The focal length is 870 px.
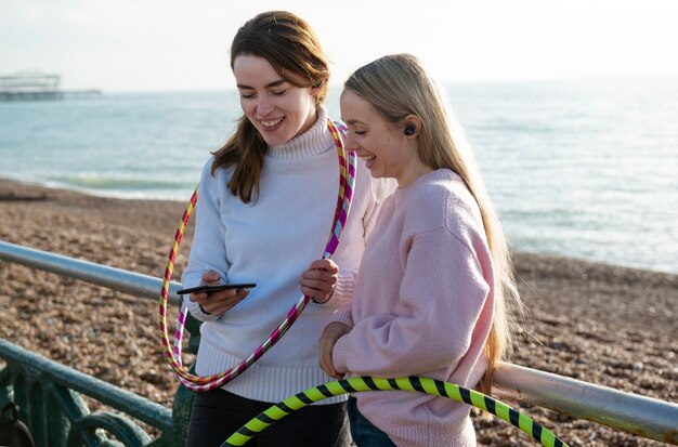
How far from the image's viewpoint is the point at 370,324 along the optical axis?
2.14m

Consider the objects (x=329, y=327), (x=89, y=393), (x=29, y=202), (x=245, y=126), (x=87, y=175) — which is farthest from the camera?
(x=87, y=175)

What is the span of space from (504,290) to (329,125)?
76cm

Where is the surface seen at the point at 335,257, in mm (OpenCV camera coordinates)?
(-11, 102, 2639)

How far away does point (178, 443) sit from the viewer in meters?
2.90

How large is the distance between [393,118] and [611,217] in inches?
917

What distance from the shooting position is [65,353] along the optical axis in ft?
23.5

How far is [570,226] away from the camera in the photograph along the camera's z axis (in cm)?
2253

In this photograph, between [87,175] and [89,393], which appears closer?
[89,393]

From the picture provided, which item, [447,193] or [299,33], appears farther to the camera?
[299,33]

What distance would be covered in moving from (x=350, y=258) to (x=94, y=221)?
17.1 metres

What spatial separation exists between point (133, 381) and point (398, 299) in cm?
487

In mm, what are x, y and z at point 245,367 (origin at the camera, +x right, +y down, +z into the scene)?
(-272, 418, 2533)

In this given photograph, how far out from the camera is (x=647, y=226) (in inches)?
902

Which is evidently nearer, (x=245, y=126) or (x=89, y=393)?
(x=245, y=126)

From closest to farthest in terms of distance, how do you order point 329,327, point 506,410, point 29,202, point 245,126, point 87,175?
1. point 506,410
2. point 329,327
3. point 245,126
4. point 29,202
5. point 87,175

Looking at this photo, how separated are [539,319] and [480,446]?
5.29 metres

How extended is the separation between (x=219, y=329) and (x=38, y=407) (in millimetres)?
1452

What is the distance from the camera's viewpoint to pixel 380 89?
2.21m

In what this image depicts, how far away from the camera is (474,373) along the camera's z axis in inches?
85.4

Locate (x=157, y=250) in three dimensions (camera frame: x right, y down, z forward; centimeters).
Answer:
(-281, 42, 1351)

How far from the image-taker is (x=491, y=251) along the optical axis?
85.0 inches

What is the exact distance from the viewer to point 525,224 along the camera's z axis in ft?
75.4
